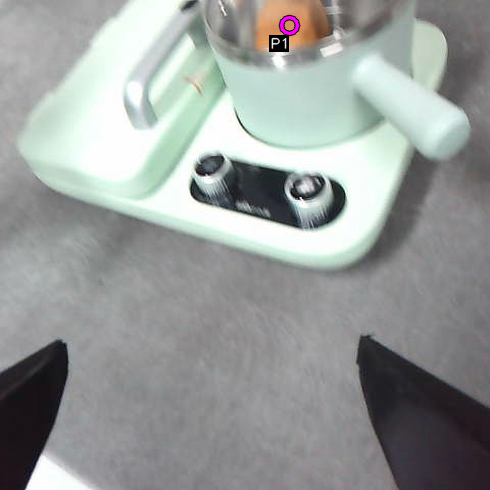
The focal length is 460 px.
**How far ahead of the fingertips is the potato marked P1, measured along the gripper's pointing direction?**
10.6 inches

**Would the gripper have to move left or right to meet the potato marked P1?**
Right

